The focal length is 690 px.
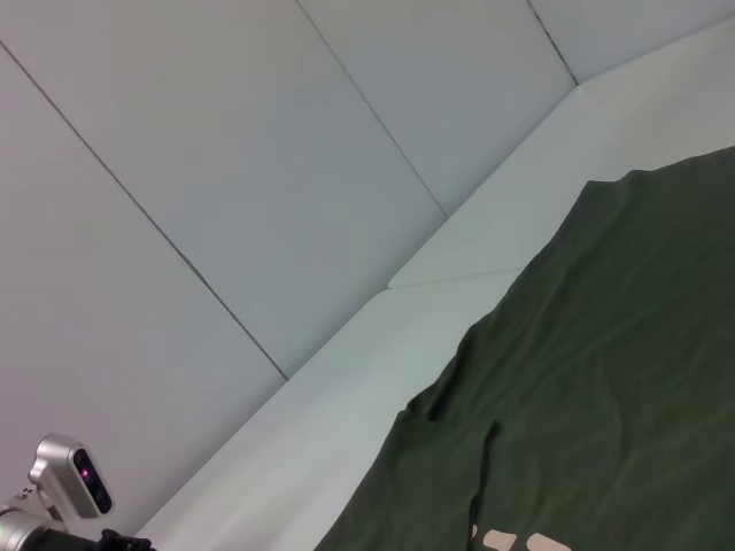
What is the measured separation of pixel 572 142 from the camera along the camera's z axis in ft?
3.41

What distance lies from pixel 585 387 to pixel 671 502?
14.0cm

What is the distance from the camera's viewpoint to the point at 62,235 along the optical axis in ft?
2.82

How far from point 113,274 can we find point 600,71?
0.87 metres

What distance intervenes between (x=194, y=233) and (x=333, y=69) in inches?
13.19

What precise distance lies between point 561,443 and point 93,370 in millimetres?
615

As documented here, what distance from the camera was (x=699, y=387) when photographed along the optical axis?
43.9 cm

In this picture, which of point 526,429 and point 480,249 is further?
point 480,249

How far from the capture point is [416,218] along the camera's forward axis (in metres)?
1.11

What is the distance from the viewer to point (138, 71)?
0.92 meters

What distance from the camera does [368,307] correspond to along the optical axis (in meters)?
1.02

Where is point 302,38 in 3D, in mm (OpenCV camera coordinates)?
(-106, -355, 1035)

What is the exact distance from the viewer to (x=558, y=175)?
959 mm

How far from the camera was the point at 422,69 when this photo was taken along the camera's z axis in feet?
3.71

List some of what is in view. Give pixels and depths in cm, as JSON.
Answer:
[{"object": "shirt", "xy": [597, 392], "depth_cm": 50.0}]

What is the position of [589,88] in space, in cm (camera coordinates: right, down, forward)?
(37.2, -32.7, 121.2)

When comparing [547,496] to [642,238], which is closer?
[547,496]

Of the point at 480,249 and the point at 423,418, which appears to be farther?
the point at 480,249
